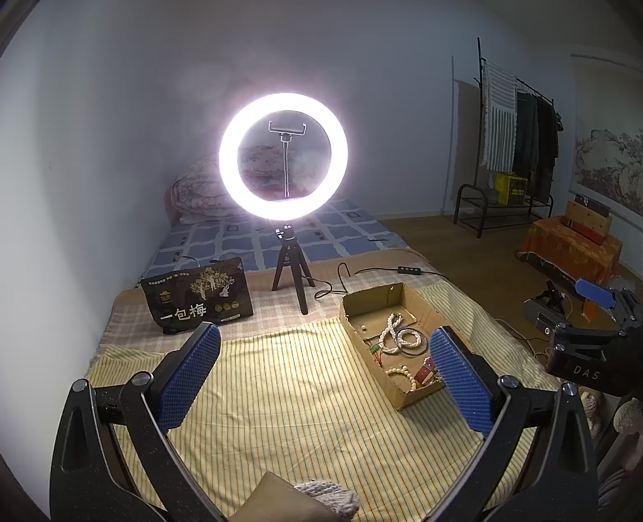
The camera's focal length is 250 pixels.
(1) Of the two, the bed at column 281, row 405 and point column 344, row 159, which one is farther back?
Solution: Point column 344, row 159 is farther.
(2) How far away does point column 192, row 176 sit from the point where this was shot?
Solution: About 106.2cm from the camera.
(3) How far from the camera would you say point column 220, row 432 is?
Solution: Looks like 30.9cm.
